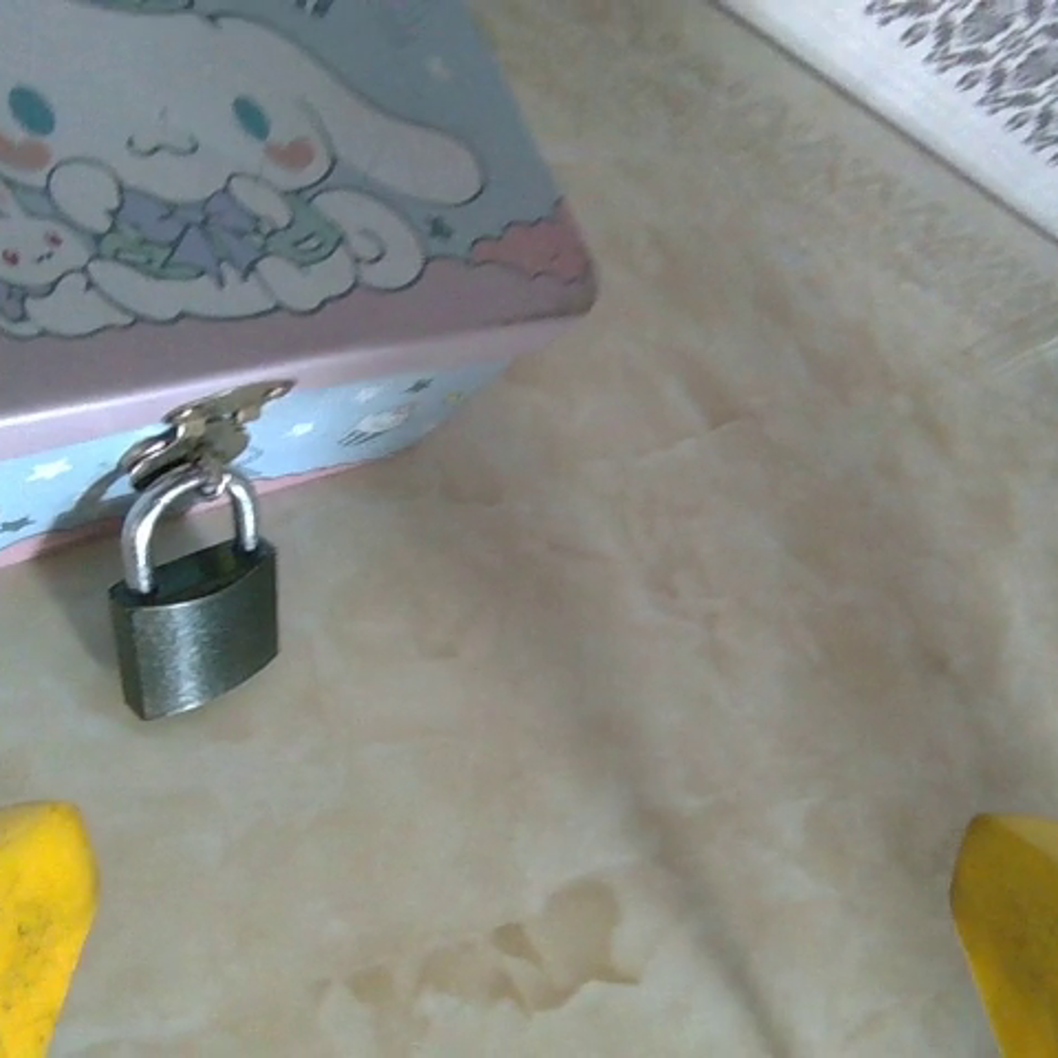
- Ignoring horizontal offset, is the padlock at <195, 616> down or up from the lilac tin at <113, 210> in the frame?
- down
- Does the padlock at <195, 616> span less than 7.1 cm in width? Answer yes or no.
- yes
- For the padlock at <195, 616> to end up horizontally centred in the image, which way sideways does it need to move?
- right
